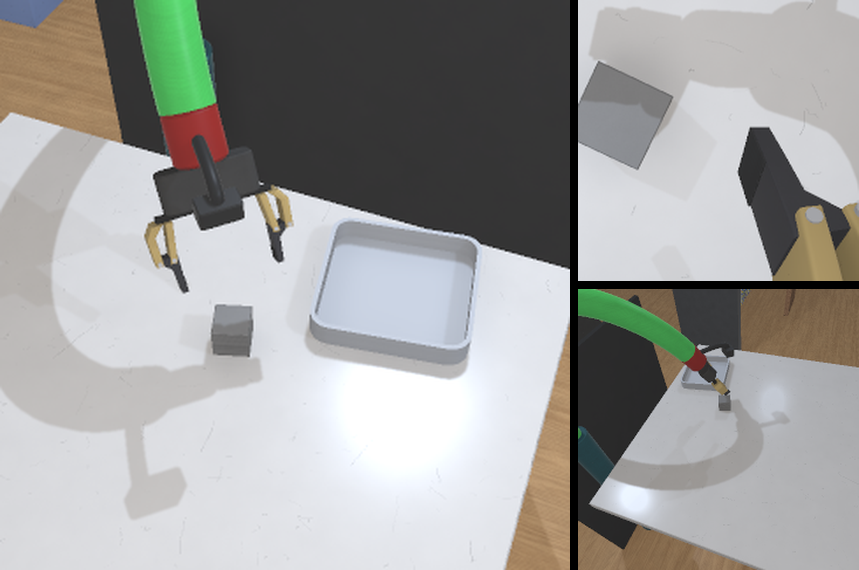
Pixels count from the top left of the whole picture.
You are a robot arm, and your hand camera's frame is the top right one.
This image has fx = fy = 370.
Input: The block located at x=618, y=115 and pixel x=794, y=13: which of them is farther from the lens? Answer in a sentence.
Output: My answer is pixel x=794, y=13.
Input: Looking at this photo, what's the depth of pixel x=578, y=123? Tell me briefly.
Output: Looks like 16.8 centimeters.
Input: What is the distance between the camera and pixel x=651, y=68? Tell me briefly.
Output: 21.1 centimeters.
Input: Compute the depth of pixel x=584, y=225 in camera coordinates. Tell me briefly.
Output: About 21.8 centimeters from the camera.
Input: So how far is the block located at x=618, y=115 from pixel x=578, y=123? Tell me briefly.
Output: 2.0 centimeters
